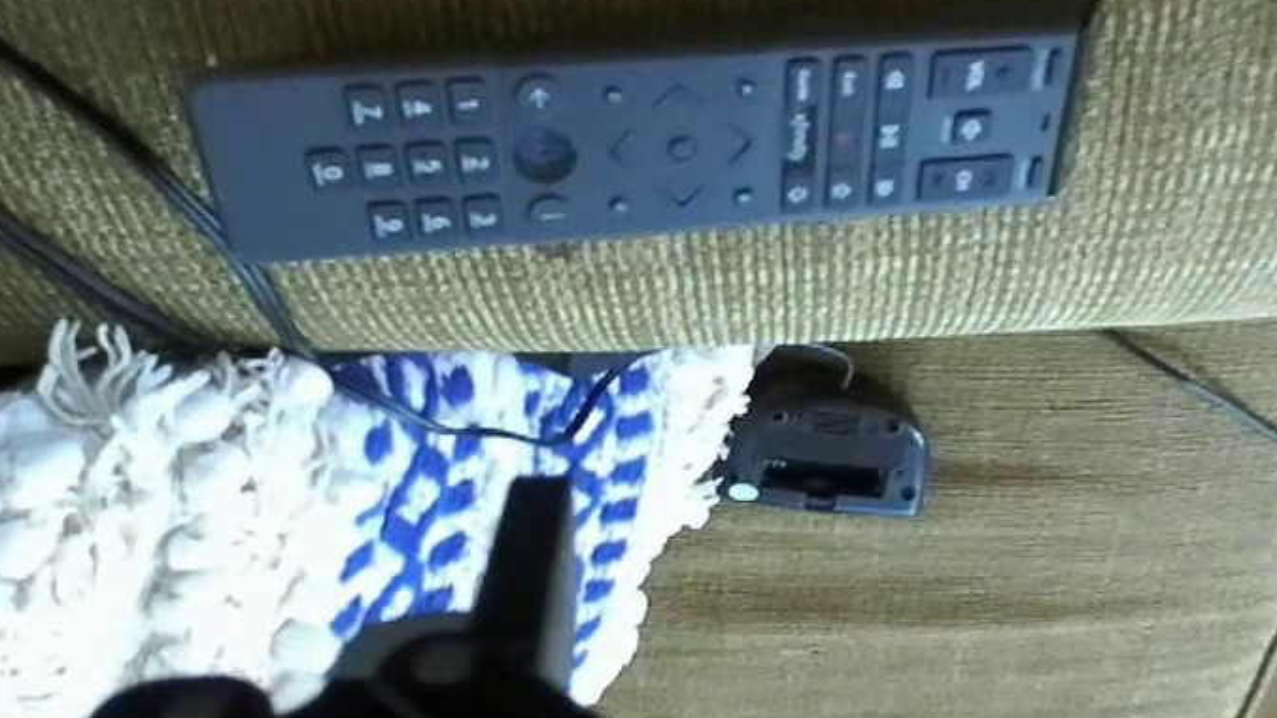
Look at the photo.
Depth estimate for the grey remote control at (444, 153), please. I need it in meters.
0.269 m

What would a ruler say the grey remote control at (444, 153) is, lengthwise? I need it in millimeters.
169 mm

